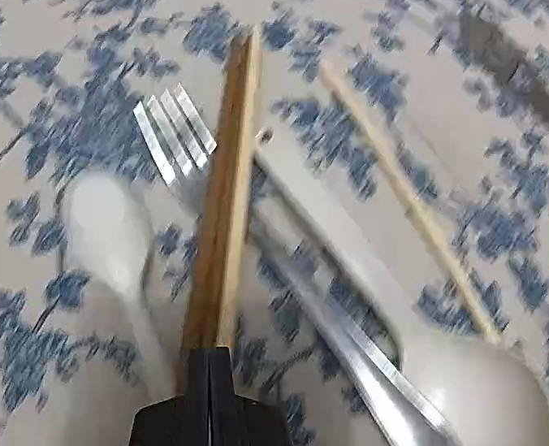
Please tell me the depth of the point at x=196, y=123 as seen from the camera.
Close to 21.3 cm.
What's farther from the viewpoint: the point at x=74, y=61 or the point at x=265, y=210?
I'd go with the point at x=74, y=61.
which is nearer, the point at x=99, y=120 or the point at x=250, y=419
It's the point at x=250, y=419.
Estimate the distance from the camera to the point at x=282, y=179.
Around 19.8 cm.
